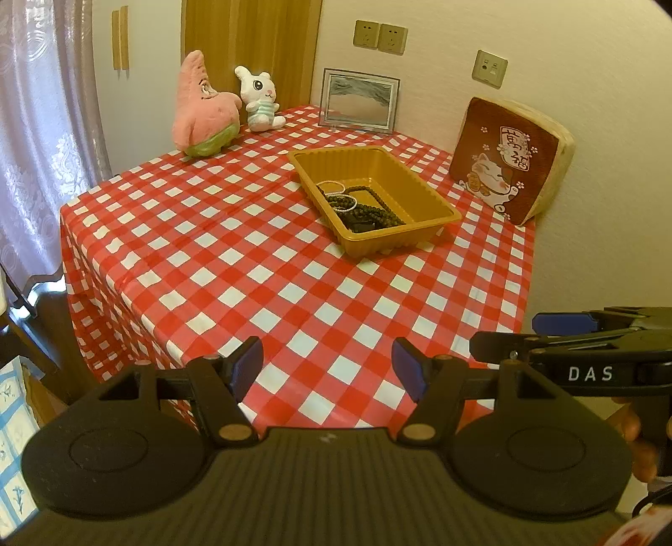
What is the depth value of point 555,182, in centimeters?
The depth is 55.1 cm.
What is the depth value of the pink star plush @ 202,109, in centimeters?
The depth is 56.2 cm.
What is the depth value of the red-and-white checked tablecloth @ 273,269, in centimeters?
The depth is 42.2 cm.
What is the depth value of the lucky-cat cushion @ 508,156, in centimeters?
The depth is 56.0 cm.
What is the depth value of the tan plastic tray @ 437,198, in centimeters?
The depth is 49.9 cm.
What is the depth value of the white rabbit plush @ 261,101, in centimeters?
The depth is 70.6 cm.
